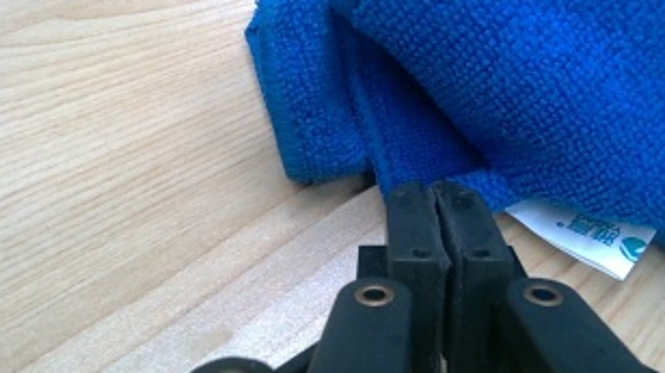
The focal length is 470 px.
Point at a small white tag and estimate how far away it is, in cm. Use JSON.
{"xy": [607, 242], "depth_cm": 12.2}
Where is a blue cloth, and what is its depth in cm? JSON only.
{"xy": [584, 70], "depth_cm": 11.1}
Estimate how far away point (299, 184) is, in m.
0.129
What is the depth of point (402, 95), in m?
0.128
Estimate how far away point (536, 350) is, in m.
0.060
